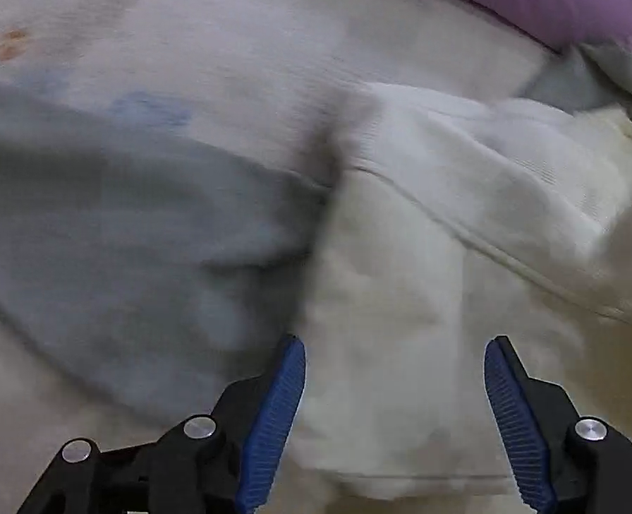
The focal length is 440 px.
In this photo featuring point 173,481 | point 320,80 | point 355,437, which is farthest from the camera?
point 320,80

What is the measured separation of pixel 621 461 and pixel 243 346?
0.616 ft

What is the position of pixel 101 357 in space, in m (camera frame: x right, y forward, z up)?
(-0.116, 0.206, -0.053)

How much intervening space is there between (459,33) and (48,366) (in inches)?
15.13

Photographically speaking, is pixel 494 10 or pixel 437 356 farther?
pixel 494 10

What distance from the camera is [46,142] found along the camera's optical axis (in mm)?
233

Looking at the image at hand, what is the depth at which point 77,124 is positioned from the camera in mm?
240

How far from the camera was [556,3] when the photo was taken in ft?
0.992

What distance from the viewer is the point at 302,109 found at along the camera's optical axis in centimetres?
26.9

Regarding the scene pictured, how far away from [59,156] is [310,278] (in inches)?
6.93

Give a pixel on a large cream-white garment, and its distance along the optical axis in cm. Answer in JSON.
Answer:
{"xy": [465, 276], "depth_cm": 24.0}

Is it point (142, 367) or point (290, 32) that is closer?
point (142, 367)

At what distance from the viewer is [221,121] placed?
0.846 feet

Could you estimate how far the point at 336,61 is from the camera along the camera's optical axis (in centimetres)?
28.7

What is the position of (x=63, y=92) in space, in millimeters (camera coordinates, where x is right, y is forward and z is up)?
(-179, 245, 107)

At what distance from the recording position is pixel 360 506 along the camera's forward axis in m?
0.199

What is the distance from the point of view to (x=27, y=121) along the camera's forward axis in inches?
9.18

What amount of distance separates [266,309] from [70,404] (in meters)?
0.125

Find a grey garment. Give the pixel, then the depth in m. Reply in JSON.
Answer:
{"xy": [98, 220], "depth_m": 0.227}
